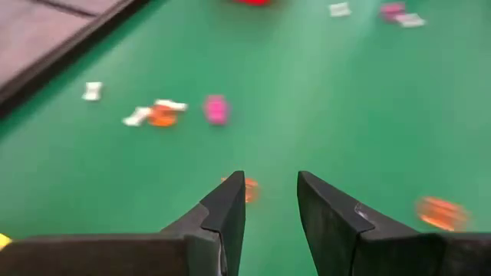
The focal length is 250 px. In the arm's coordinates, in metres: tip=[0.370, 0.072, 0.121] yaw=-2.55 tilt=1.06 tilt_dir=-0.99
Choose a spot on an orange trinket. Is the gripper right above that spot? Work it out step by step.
Orange trinket: pixel (251, 190)
Spot straight below the gripper: (259, 253)
Offset right in the image ≈ -0.007 m
Offset up in the image ≈ 0.049 m
Image right, in the arm's axes = (cos(yaw), sin(yaw)) = (cos(-2.55), sin(-2.55)) = (-0.830, -0.558)
Image up, in the arm's axes = (-sin(yaw), cos(yaw)) = (0.558, -0.830)
Move = offset right * image right + offset up * image up = -0.007 * (-0.830, -0.558) + 0.049 * (0.558, -0.830) = (0.033, -0.037) m
Target = tip + move = (0.370, 0.072) + (0.033, -0.037) = (0.403, 0.035) m
Distance to move = sqrt(0.033^2 + (-0.037)^2) = 0.050 m
Lined up (within 0.02 m)? 0.050 >= 0.02, so no
